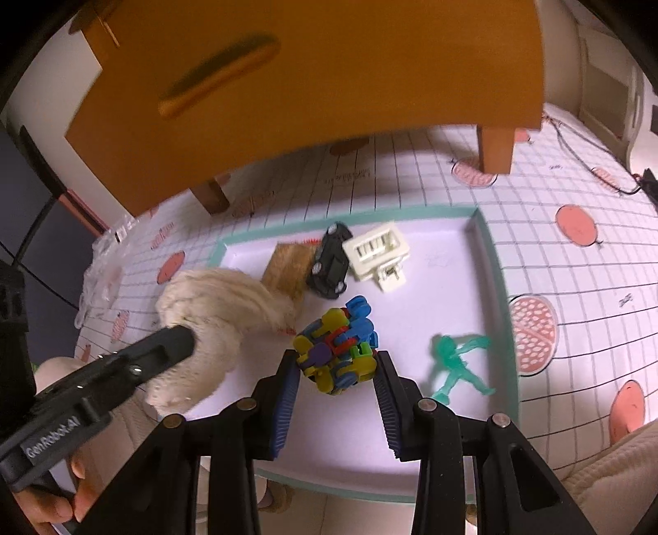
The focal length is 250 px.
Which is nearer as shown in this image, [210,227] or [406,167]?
[406,167]

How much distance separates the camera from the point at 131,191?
0.18m

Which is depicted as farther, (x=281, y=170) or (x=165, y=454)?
(x=281, y=170)

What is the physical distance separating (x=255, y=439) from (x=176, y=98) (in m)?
0.19

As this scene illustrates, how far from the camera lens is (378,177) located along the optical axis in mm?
299

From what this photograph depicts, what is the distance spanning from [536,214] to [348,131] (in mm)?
222

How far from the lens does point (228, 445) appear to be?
56mm

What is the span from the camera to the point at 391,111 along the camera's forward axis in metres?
0.11

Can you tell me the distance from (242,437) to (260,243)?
249mm

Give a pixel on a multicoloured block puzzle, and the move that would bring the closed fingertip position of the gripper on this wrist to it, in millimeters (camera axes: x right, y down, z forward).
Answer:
[337,350], offset (1, -9, -20)

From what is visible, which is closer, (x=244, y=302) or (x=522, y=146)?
(x=244, y=302)

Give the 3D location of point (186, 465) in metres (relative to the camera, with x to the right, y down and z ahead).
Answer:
(-0.042, 0.051, 0.050)

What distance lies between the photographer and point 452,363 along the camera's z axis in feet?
0.49

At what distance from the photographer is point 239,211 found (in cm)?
36.0

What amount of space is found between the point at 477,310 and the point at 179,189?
0.891 feet

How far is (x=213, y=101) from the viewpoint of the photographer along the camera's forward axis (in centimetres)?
11.2

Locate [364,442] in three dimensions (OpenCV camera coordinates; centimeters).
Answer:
(2.3, 10.9, 15.4)

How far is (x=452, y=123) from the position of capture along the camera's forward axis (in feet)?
0.36
